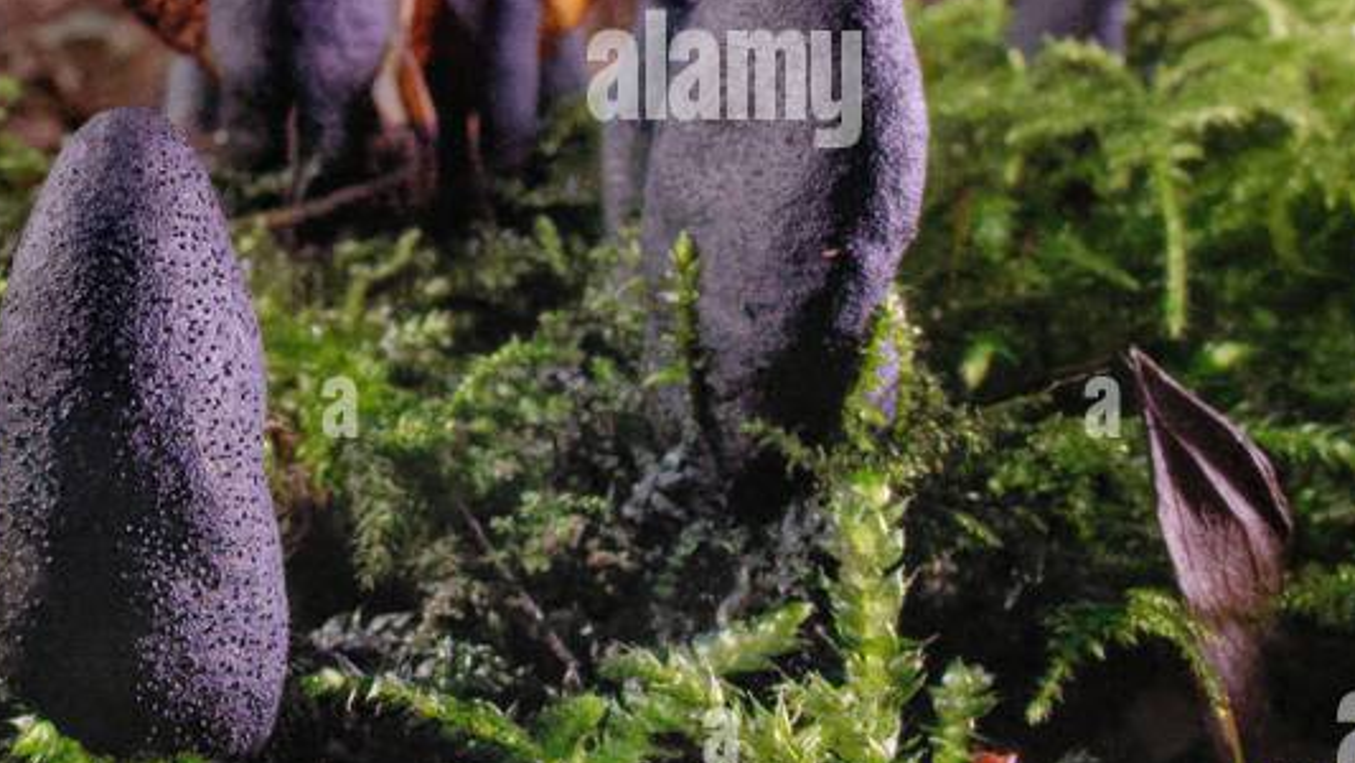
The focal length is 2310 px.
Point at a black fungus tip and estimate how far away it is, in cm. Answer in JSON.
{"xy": [133, 459], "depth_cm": 14.8}
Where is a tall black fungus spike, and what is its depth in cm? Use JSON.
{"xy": [786, 169], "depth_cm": 16.9}
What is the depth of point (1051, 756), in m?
0.177
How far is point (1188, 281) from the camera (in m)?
0.214
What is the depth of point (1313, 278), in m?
0.218
